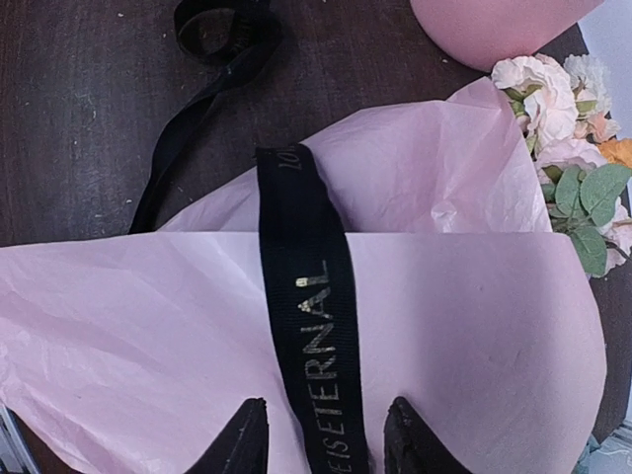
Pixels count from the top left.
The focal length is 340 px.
- the pink tissue wrap seen at (136, 340) or the vase nearest fingertips: the pink tissue wrap
- range to the black ribbon seen at (306, 257) from gripper tips: 49 millimeters
